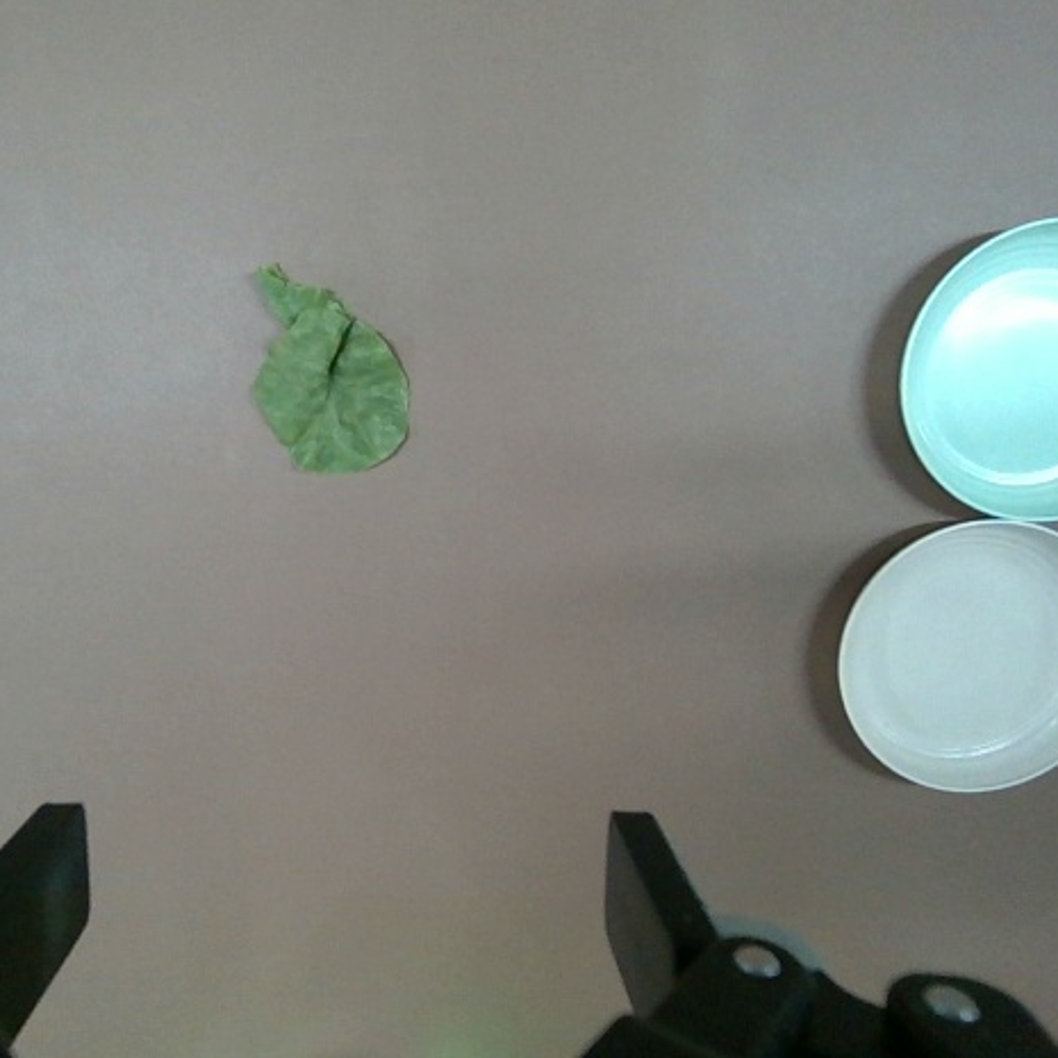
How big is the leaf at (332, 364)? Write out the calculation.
Actual size ~ 11.9 cm
Opposite edges: (328, 472), (336, 297)
Size in the image = sqrt((336 - 328)**2 + (472 - 297)**2) = 175 px
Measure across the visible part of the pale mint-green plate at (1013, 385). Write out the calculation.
Actual size ~ 18.8 cm
Opposite edges: (1013, 230), (1013, 517)
Size in the image = 517 - 230 = 287 px
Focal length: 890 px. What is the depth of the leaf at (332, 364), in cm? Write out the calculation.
Distance = focal length * actual size / size in the image = 890 * 11.9 / 175 = 60.5 cm
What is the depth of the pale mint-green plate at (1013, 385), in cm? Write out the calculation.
Distance = focal length * actual size / size in the image = 890 * 18.8 / 287 = 58.3 cm
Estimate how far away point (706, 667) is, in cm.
63.8
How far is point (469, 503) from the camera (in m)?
0.622
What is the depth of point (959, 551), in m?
0.610
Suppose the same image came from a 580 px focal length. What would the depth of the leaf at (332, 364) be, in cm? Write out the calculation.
Distance = focal length * actual size / size in the image = 580 * 11.9 / 175 = 39.4 cm
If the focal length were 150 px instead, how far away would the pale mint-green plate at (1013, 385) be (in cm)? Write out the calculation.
Distance = focal length * actual size / size in the image = 150 * 18.8 / 287 = 9.8 cm
